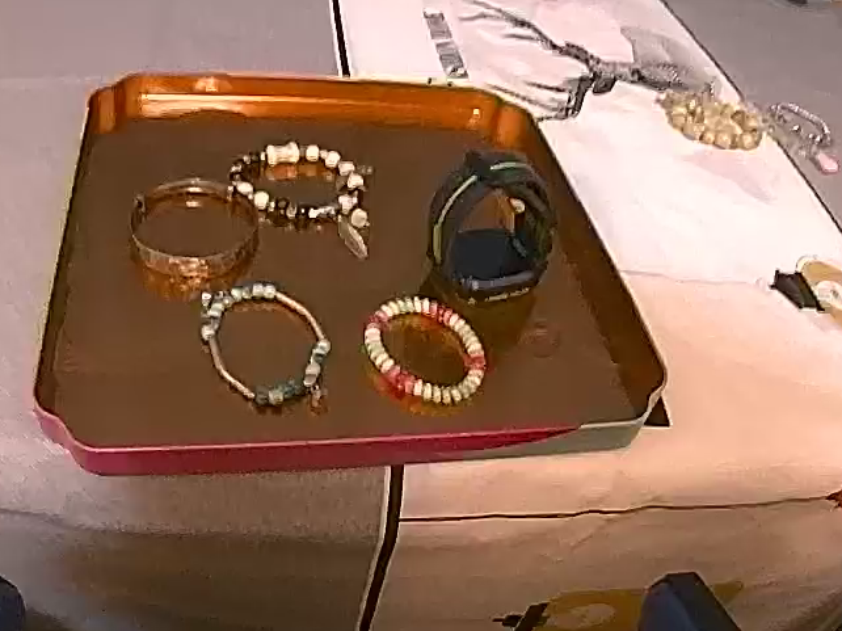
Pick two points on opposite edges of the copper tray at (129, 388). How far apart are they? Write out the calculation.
Real size ≈ 25.8 cm
Edges: (55, 274), (618, 274)
Size in pixels = 618 - 55 = 563 px
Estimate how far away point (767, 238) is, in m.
0.428
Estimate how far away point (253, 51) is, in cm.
50.0
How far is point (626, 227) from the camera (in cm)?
41.3
